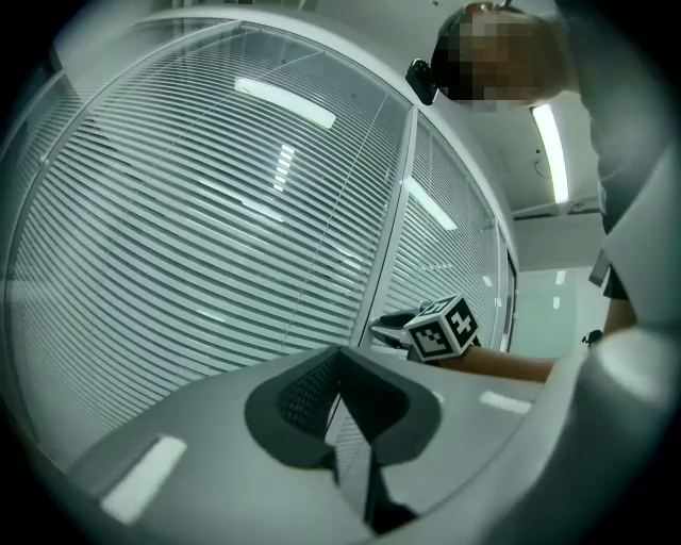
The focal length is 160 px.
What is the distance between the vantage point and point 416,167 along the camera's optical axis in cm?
56.0

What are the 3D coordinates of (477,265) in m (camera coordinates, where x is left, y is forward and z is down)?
(-0.783, 0.765, -0.035)

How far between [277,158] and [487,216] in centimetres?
146.0

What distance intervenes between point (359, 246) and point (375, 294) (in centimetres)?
12.5

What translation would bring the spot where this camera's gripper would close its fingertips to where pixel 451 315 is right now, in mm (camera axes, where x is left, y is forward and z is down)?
(-136, 72, 4)

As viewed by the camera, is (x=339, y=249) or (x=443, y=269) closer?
(x=339, y=249)

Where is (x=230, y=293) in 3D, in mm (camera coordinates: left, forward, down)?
(201, 255, 39)

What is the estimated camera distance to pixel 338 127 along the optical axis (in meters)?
0.391

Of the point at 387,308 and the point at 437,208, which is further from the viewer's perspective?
the point at 437,208

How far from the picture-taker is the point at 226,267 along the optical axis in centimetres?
25.4

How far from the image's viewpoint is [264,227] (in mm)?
294

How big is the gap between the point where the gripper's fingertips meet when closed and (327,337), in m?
0.250

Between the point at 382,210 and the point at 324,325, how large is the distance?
34.5 centimetres

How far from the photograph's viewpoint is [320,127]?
363 mm

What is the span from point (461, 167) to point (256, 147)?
1238 millimetres

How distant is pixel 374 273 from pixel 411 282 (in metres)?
0.155

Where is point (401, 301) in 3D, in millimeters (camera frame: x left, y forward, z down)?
(-175, 446, 88)

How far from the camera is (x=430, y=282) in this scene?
0.522m

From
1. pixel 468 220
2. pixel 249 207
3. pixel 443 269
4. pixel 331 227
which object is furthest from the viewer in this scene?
pixel 468 220

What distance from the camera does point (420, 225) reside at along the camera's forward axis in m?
0.522

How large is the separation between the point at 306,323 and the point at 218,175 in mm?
357

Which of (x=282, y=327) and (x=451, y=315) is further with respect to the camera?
(x=282, y=327)

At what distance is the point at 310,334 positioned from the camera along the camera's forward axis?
1.054ft

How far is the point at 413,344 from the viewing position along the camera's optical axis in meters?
0.217

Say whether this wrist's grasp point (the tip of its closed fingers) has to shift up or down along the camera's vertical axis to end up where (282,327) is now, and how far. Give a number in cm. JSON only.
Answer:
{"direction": "down", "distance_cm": 5.7}

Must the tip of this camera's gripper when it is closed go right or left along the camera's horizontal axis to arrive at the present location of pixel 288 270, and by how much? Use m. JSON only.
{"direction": "left", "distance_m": 0.113}

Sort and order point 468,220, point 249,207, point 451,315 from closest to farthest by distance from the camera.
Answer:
point 451,315 → point 249,207 → point 468,220
